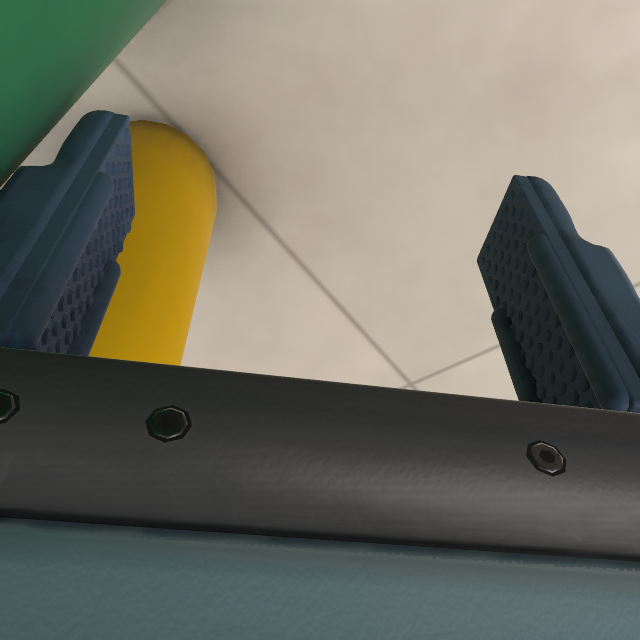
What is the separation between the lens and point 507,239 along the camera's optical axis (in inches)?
5.67

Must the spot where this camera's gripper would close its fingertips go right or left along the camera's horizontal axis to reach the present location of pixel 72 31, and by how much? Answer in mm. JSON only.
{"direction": "left", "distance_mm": 46}

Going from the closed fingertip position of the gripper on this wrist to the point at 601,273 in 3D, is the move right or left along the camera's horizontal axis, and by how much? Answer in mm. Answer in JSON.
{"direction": "right", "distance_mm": 57}

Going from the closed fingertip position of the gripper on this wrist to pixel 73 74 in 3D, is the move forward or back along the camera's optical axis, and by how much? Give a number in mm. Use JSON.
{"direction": "back", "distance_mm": 33}

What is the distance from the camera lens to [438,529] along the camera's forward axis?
0.06m

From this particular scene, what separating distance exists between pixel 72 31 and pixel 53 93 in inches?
0.46

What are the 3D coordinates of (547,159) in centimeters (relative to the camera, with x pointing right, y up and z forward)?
(12.6, 8.9, 31.7)

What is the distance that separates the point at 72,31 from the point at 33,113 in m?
0.02

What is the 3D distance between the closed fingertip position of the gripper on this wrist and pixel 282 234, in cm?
20.2

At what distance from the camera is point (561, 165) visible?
1.049ft

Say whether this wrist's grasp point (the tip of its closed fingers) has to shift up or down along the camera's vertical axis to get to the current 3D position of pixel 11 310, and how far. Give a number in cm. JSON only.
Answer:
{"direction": "down", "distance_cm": 3.1}

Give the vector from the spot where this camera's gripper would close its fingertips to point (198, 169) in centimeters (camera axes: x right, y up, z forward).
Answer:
(-6.2, 4.4, 14.2)

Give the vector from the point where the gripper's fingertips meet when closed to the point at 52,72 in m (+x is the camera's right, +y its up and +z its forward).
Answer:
(-0.048, 0.012, -0.047)

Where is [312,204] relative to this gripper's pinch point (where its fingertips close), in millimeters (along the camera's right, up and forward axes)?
(-4, 35, 186)

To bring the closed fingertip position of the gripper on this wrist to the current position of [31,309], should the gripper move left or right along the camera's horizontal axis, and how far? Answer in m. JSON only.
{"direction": "left", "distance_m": 0.043}

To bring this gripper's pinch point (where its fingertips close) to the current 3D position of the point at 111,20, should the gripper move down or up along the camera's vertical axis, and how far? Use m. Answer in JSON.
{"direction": "up", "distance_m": 0.036}

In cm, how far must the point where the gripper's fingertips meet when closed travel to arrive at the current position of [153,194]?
12.7

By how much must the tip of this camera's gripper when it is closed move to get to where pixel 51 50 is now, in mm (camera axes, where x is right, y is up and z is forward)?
(-46, 13, -52)

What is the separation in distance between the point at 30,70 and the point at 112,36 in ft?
0.18

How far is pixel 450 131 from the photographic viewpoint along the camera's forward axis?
30.6cm
